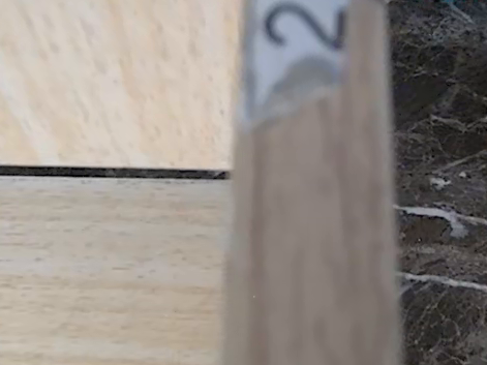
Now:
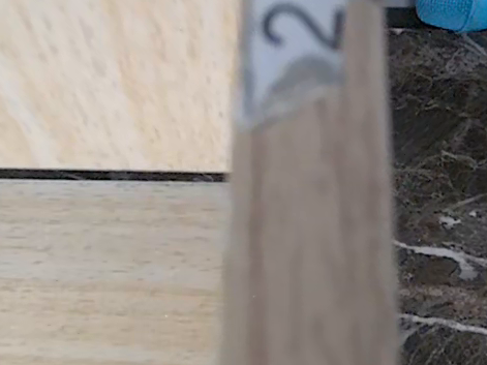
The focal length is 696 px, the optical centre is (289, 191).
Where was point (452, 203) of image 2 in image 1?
[442, 164]
